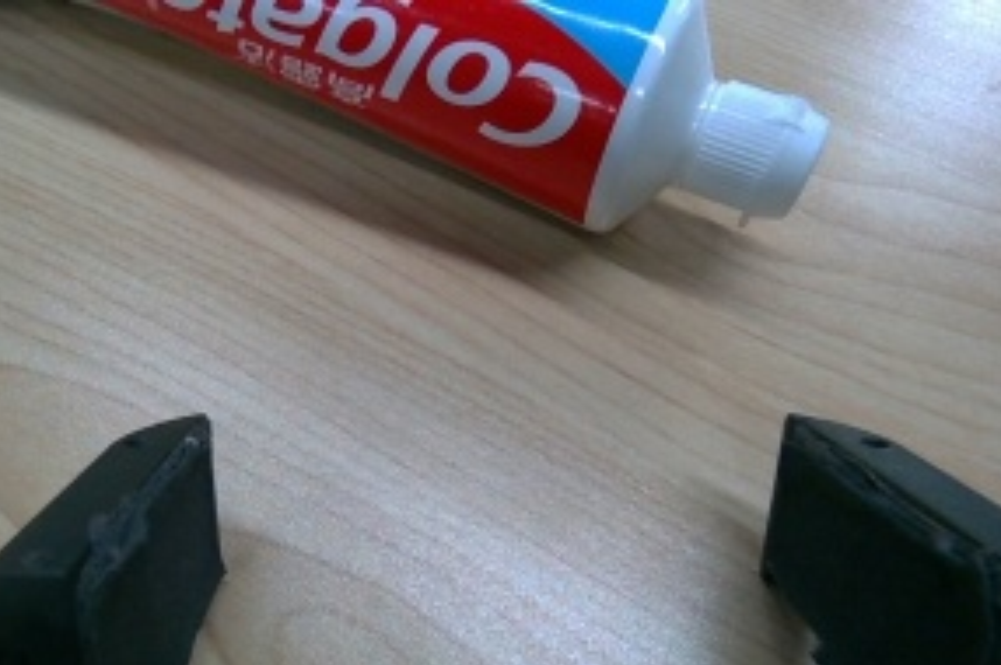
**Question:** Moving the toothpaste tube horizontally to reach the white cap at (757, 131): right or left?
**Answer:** right

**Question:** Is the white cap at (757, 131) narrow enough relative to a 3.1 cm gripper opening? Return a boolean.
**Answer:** True

